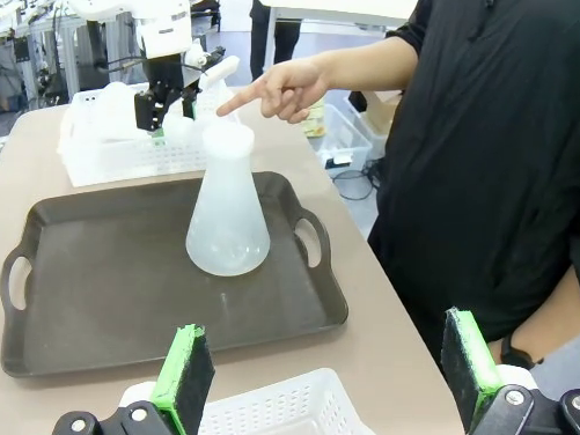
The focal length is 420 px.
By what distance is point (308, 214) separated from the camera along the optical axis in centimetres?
54.9

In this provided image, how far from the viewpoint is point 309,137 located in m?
2.324

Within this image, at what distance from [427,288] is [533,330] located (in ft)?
0.494

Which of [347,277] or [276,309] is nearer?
[276,309]

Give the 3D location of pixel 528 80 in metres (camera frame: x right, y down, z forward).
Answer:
(0.222, -0.132, 0.337)

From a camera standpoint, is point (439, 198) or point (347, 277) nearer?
point (439, 198)

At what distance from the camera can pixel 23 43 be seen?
1825 mm

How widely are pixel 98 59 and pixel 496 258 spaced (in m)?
2.814

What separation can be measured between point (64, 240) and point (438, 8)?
57.3cm

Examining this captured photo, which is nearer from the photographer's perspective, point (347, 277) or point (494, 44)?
point (494, 44)

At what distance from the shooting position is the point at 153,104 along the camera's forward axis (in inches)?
23.46

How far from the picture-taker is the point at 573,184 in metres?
0.339

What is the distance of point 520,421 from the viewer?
73mm

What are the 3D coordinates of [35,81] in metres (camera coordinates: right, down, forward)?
(-1.501, -0.798, 2.062)

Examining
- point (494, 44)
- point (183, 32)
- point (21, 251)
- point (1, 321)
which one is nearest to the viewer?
point (494, 44)

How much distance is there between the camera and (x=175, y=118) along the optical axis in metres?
0.686

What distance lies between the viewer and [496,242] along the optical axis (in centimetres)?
41.6

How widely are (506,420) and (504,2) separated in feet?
1.365

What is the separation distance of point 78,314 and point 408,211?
0.422 m

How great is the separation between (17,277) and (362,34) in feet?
15.676

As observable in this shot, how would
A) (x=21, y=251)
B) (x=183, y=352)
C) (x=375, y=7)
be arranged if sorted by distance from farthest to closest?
(x=375, y=7)
(x=21, y=251)
(x=183, y=352)

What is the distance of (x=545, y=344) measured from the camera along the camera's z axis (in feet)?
1.369

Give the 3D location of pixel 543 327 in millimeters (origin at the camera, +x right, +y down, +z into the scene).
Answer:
(294, 128, 415)
